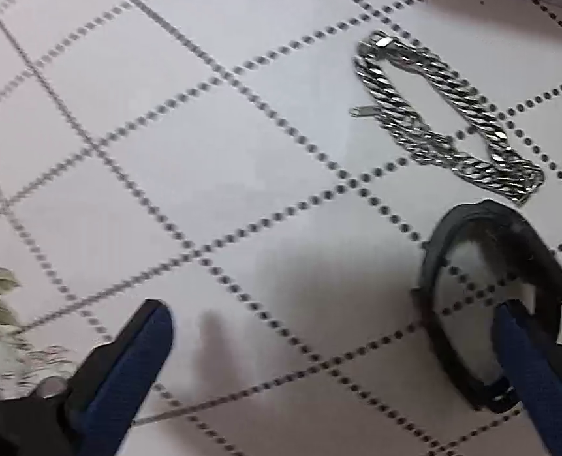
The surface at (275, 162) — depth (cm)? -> The camera sees the surface at (275, 162) at a depth of 14.3 centimeters.
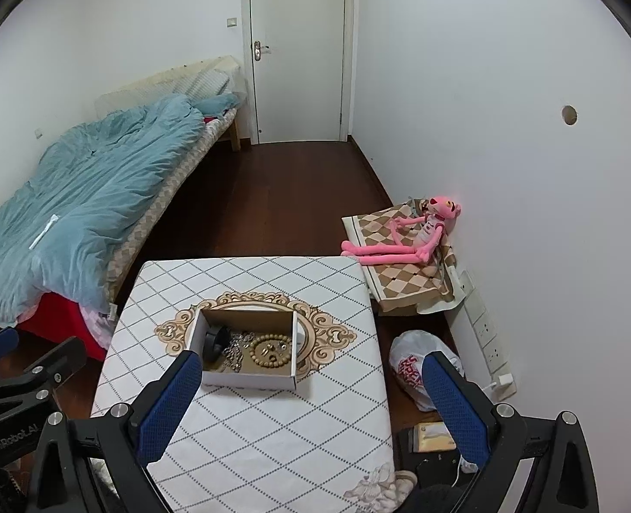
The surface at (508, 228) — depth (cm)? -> The camera sees the surface at (508, 228) at a depth of 57.8 centimeters.
